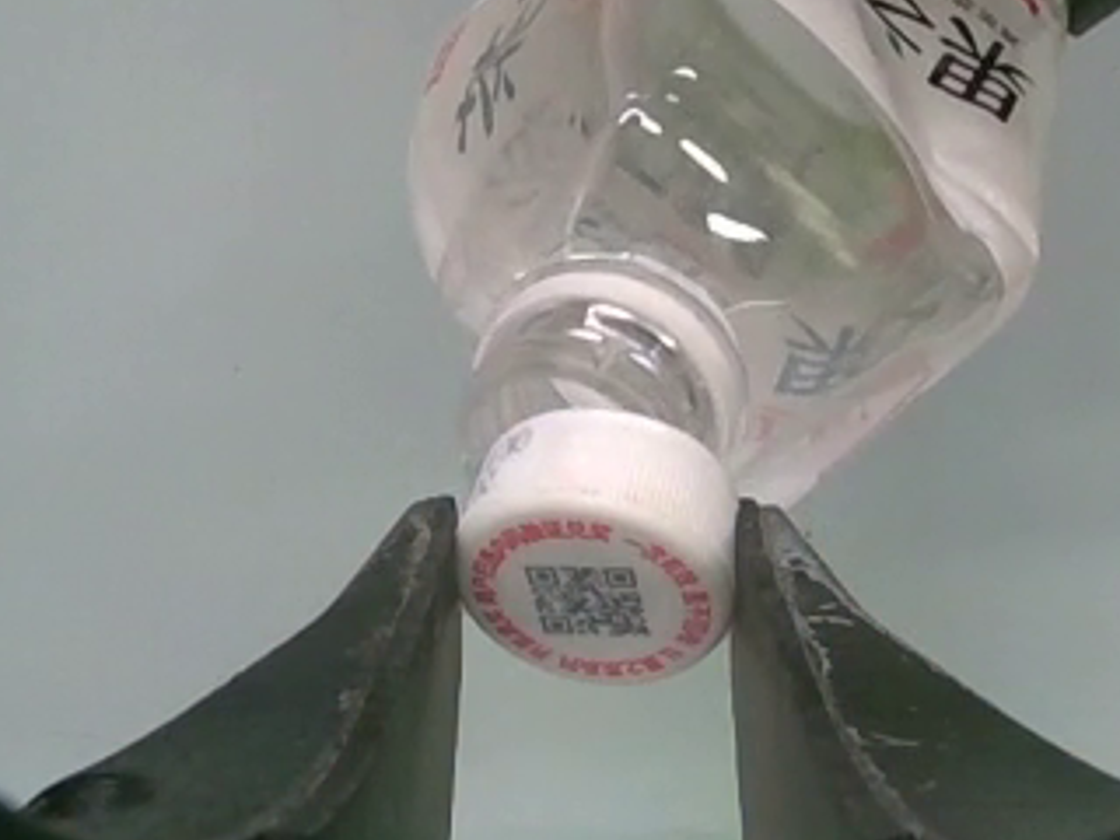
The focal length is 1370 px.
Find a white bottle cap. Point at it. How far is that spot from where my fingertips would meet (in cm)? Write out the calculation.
Where the fingertips would meet: at (603, 523), depth ≈ 14.9 cm
White bottle cap: at (596, 523), depth ≈ 13.4 cm
Ahead = object depth - fingertip depth = 13.4 - 14.9 = -1.5 cm
Right of the fingertips ≈ 0.0 cm
Down from the fingertips ≈ -0.2 cm
Distance = sqrt(ahead^2 + right^2 + down^2) = sqrt((-1.5)^2 + 0.0^2 + (-0.2)^2) = 1.5 cm
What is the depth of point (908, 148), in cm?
18.7
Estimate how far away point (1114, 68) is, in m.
0.405
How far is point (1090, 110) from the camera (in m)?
0.408
